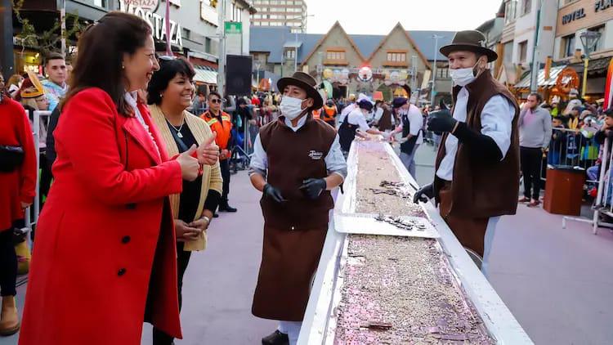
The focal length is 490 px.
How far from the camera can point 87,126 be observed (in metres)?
1.79

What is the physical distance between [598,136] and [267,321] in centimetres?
610

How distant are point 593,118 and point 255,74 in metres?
39.1

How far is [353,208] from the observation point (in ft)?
11.3

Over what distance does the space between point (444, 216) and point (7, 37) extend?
10264 millimetres

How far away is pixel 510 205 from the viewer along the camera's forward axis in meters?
3.12

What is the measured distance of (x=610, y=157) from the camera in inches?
288

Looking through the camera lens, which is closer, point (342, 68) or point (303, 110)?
point (303, 110)

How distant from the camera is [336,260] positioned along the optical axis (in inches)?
92.8

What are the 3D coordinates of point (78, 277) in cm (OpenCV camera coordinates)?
(-88, 40, 188)

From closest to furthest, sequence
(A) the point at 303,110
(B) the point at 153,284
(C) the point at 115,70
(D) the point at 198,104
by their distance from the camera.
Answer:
(C) the point at 115,70, (B) the point at 153,284, (A) the point at 303,110, (D) the point at 198,104

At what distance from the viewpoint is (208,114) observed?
7.49 m

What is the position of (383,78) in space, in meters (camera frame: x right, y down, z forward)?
(8.97, -10.96, 56.78)

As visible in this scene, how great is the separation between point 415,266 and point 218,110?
224 inches

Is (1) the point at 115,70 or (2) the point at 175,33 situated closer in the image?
(1) the point at 115,70

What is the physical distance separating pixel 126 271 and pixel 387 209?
2010 millimetres

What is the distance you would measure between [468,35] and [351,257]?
1.78 m

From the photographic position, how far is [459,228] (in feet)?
10.5

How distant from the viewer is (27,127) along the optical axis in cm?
363

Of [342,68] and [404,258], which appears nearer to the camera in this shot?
[404,258]

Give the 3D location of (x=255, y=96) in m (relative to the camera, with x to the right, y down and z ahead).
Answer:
(-2.21, -3.28, 21.20)

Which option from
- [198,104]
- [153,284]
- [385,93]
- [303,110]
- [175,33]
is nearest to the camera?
[153,284]

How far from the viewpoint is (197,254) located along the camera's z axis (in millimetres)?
5617
